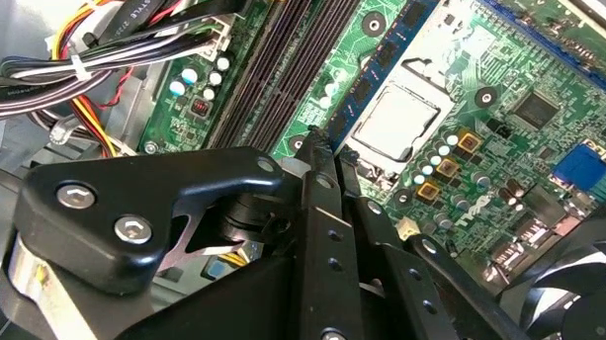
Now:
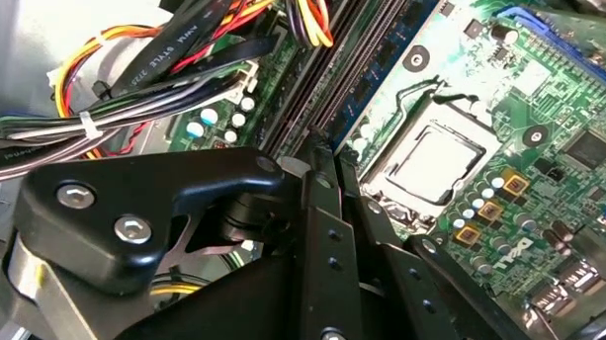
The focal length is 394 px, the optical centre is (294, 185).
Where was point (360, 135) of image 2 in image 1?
[325, 94]
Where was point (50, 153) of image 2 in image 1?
[47, 93]
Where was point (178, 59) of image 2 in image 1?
[155, 12]
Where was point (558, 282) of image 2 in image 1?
[516, 239]
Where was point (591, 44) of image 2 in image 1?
[519, 6]
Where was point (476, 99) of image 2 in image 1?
[430, 62]
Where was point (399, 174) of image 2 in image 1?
[363, 132]
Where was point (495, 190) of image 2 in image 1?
[451, 147]
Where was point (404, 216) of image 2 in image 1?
[370, 173]
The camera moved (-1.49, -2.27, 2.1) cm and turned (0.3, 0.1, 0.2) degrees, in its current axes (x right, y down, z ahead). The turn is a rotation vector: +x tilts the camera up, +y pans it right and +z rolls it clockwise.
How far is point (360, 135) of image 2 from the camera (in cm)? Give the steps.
Same point in image 1: (325, 94)
Lens distortion: small
Corrected for the turn = (325, 94) rotated by (-0.3, -0.1, -0.2) degrees = (324, 96)
Disparity in y = 96 − 135 = -39 px
Pixels from centre = 96 − 185 = -89 px
Depth = (focal length × move down − pixels from centre × move ahead) / disparity = (394 × (-2.27) − (-89) × 2.1) / (-39) = (-894.38 − (-186.9)) / (-39) = -707.48 / (-39) = 18.1 cm
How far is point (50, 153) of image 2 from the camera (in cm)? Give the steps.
Same point in image 1: (47, 93)
Lens distortion: small
Corrected for the turn = (47, 93) rotated by (-0.3, -0.1, -0.2) degrees = (46, 96)
Disparity in y = 96 − 153 = -57 px
Pixels from centre = 96 − 185 = -89 px
Depth = (focal length × move down − pixels from centre × move ahead) / disparity = (394 × (-2.27) − (-89) × 2.1) / (-57) = (-894.38 − (-186.9)) / (-57) = -707.48 / (-57) = 12.4 cm
